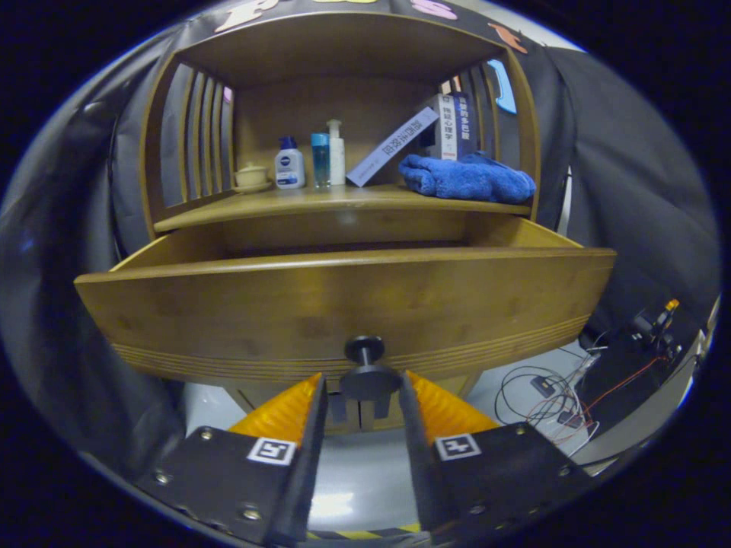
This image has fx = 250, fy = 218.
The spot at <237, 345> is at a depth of 0.15 m.
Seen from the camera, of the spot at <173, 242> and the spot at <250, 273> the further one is the spot at <173, 242>.
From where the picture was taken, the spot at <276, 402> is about 0.10 m away.
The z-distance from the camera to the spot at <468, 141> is 0.41 m.
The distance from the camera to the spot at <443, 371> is 0.18 m.
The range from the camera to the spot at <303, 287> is 0.14 m.
